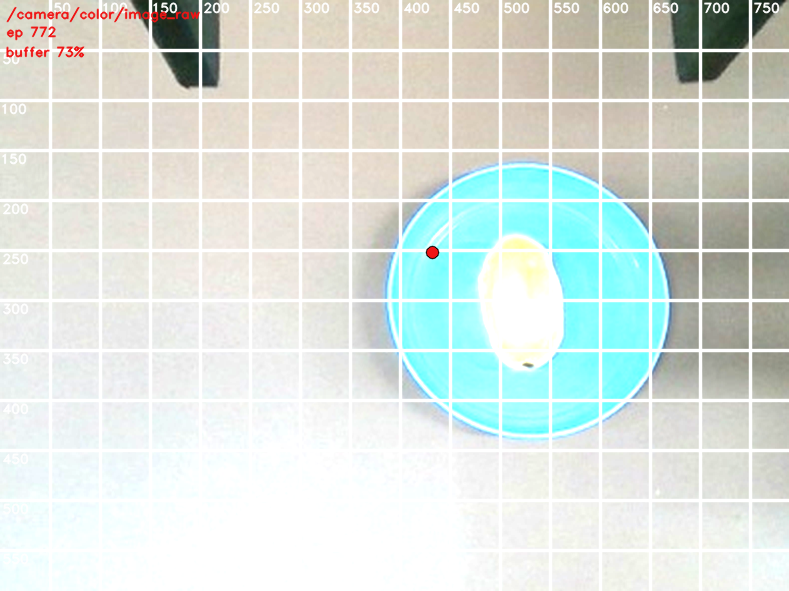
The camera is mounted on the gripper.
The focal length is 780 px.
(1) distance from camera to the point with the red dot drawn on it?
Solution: 55.7 cm.
